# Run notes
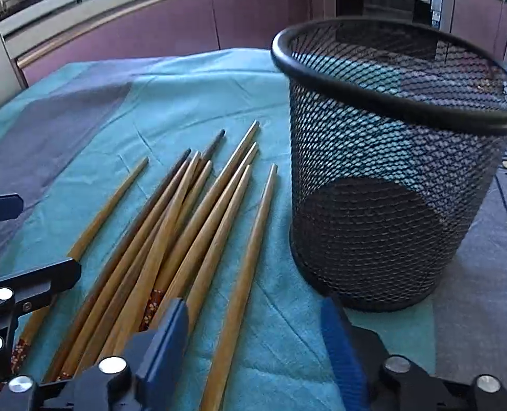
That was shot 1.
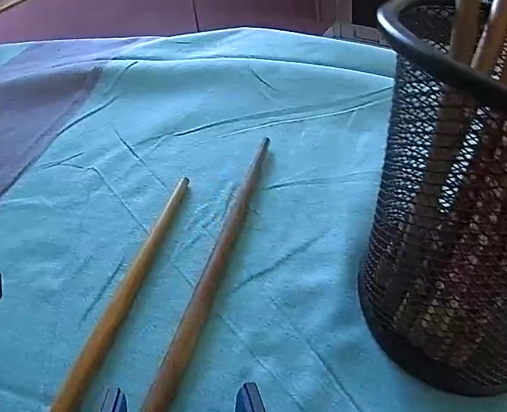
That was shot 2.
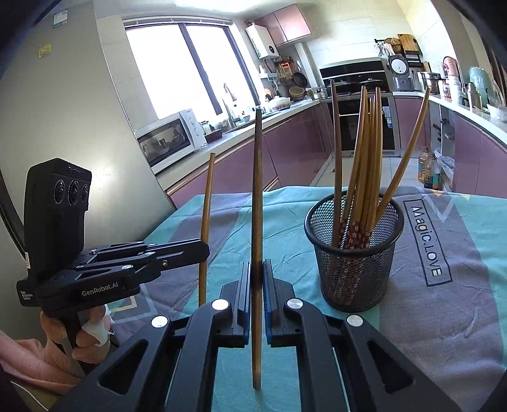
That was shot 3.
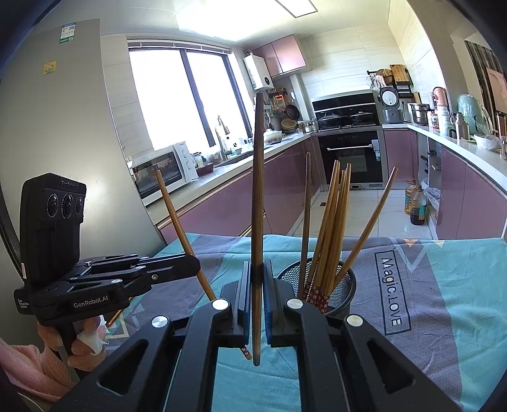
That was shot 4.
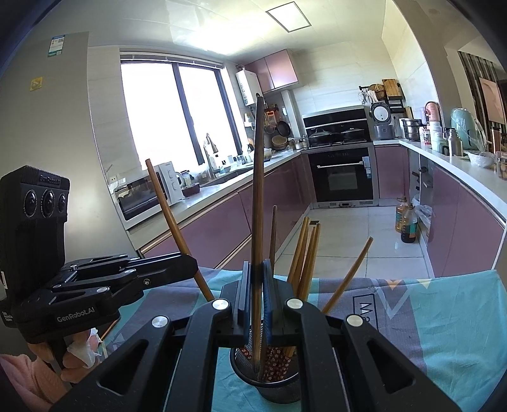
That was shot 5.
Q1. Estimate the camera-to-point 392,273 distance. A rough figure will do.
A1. 112 cm

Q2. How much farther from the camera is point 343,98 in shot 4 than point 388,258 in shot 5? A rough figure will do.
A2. 84 cm

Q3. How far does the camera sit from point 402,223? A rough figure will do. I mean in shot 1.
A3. 9 cm

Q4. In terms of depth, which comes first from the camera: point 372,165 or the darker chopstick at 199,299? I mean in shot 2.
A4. the darker chopstick at 199,299

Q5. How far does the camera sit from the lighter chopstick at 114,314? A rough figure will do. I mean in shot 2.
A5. 14 cm

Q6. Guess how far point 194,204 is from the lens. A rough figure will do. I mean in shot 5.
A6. 92 cm

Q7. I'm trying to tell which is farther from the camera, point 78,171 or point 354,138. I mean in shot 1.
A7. point 78,171

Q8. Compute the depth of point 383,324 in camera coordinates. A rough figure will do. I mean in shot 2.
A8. 13 cm

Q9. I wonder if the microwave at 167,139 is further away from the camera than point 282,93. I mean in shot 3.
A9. nope

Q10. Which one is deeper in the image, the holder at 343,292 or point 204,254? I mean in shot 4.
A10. point 204,254

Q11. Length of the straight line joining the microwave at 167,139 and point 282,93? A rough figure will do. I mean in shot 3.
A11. 214 cm

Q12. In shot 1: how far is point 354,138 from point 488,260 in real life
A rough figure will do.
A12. 12 cm

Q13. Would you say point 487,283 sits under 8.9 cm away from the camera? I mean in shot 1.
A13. nope

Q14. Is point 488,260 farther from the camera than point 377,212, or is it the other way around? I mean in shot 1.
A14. point 488,260

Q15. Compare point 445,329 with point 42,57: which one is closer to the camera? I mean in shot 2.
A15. point 445,329

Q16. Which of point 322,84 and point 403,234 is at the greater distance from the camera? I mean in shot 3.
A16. point 322,84

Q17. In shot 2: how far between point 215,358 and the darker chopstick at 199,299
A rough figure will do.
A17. 2 cm

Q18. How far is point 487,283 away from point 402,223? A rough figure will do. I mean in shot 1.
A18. 8 cm

